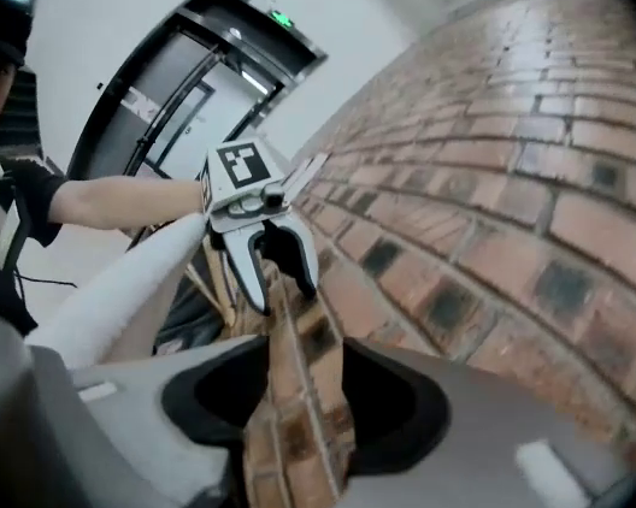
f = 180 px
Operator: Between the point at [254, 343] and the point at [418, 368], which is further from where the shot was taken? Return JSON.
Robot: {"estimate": "point at [254, 343]"}
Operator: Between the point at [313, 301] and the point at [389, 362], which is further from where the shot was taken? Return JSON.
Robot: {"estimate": "point at [313, 301]"}
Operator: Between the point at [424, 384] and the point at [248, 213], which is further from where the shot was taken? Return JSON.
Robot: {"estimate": "point at [248, 213]"}
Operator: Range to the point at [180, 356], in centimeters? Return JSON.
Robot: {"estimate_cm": 5.4}
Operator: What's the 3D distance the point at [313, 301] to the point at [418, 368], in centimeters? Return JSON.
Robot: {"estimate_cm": 16.6}
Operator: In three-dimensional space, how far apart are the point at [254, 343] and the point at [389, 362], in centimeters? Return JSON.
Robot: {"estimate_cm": 6.1}
